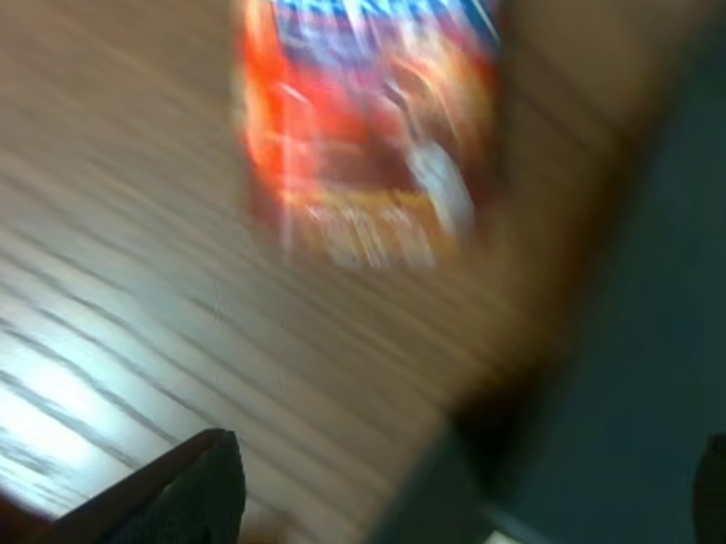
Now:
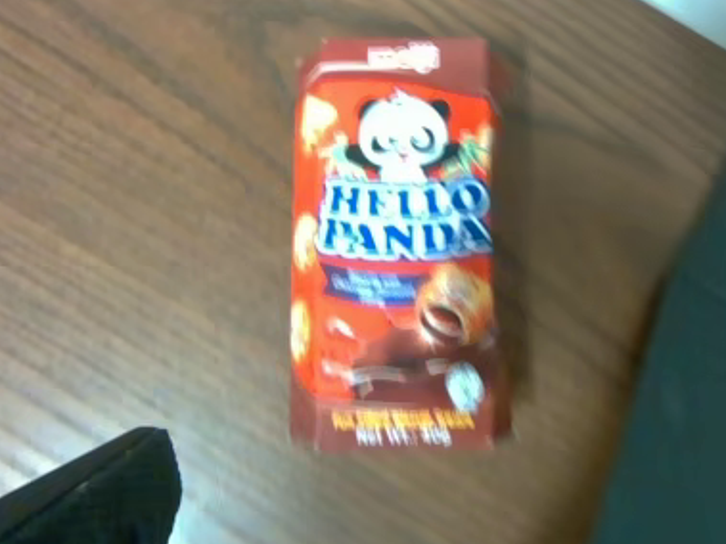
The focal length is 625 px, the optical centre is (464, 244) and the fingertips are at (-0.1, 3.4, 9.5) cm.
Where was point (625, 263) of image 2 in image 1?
[629, 46]
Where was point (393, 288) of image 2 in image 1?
[351, 45]
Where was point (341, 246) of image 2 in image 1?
out of view
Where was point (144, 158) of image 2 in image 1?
out of view
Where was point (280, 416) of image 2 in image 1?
[240, 188]
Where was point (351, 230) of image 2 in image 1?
out of view
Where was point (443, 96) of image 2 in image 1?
out of view
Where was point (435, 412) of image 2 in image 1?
[396, 194]
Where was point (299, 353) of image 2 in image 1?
[241, 119]
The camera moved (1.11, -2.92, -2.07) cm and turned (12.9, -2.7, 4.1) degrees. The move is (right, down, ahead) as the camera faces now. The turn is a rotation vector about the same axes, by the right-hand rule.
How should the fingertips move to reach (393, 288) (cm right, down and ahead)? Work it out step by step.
In image 1: (351, 45)
Lens distortion: small
Without the rotation = (351, 45) rotated by (-12.9, 2.7, -4.1) degrees = (377, 200)
Shift in y = 200 − 288 = -88 px
Pixels from centre = 200 − 244 = -44 px
Depth = (focal length × move down − pixels from centre × move ahead) / shift = (625 × (-2.92) − (-44) × (-2.07)) / (-88) = (-1825 − 91.08) / (-88) = -1916.08 / (-88) = 21.8 cm
Right of the camera = (x − centre x) × depth / focal length = (393 − 464) × 21.8 / 625 = -2.5 cm
Down from the camera = (y − centre y) × depth / focal length = (288 − 244) × 21.8 / 625 = 1.5 cm
Offset = (right, down, depth) − fingertips = (-2.5, 1.5, 21.8) − (-0.1, 3.4, 9.5) = (-2.4, -1.9, 12.3) cm
Between the fingers? no
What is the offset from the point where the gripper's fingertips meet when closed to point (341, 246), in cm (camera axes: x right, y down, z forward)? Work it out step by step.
In image 1: out of view, so can't triangulate
Depth by eye ≈ 21.0 cm
Right of the camera = (x − centre x) × depth / focal length = (341 − 464) × 21.0 / 625 = -4.1 cm
Down from the camera = (y − centre y) × depth / focal length = (246 − 244) × 21.0 / 625 = 0.1 cm
Offset = (right, down, depth) − fingertips = (-4.1, 0.1, 21.0) − (-0.1, 3.4, 9.5) = (-4.0, -3.3, 11.5) cm
Between the fingers? no
